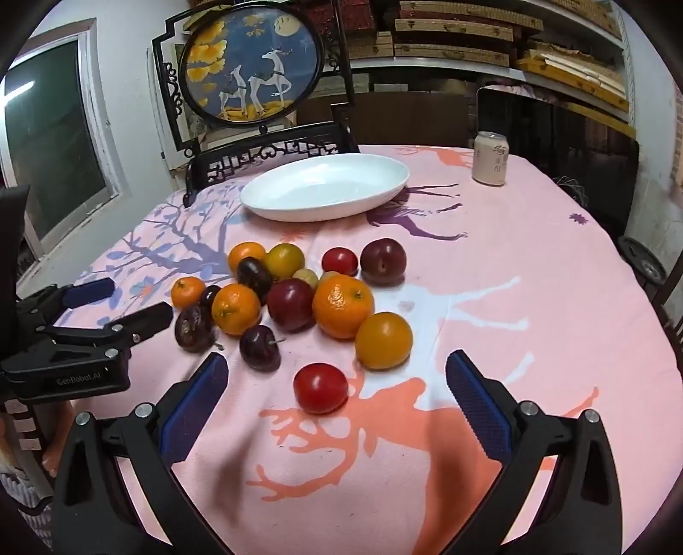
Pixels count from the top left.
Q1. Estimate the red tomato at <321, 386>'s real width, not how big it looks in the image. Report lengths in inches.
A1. 1.2

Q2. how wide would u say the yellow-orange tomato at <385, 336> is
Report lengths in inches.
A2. 1.4

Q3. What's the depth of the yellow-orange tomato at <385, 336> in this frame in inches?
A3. 6.1

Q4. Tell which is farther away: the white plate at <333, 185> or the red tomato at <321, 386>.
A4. white plate

